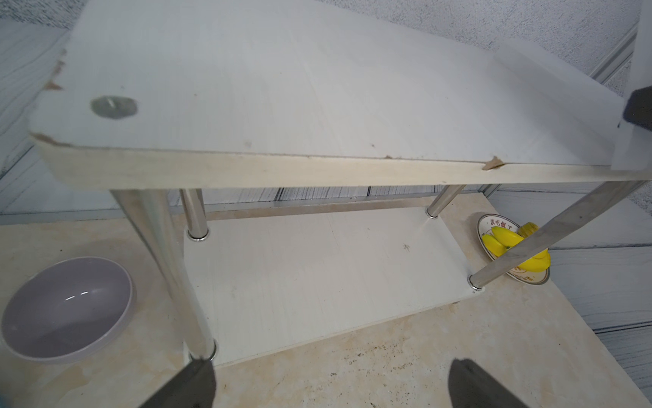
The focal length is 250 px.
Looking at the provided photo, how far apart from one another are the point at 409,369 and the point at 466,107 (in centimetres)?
38.1

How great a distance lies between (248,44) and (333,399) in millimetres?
392

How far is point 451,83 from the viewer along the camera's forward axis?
199 millimetres

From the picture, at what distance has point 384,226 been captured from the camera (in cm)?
48.4

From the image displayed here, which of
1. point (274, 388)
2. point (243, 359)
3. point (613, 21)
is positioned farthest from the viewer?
point (613, 21)

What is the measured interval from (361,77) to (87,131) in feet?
0.44

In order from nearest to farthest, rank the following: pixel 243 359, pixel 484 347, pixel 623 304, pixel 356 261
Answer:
pixel 243 359 → pixel 356 261 → pixel 484 347 → pixel 623 304

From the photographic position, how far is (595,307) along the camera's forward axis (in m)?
0.59

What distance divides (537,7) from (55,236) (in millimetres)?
816

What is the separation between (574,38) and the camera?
50.5 cm

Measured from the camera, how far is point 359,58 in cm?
17.5

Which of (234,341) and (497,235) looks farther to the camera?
(497,235)

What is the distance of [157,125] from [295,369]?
36.2cm

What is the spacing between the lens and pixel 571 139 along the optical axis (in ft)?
0.66

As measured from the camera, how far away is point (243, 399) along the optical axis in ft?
1.02

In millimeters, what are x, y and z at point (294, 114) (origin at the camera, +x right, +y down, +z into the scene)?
(-14, -35, 112)

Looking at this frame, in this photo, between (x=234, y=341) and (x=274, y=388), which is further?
(x=274, y=388)

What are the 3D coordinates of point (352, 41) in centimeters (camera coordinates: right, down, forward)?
(2.0, -10.9, 19.3)

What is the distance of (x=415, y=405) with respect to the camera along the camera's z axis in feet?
1.19

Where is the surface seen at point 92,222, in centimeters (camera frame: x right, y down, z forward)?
(-36.6, 2.8, 39.3)

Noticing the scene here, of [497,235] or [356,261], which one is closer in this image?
[356,261]

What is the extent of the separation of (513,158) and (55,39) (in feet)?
1.43

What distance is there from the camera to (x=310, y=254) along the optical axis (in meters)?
0.40
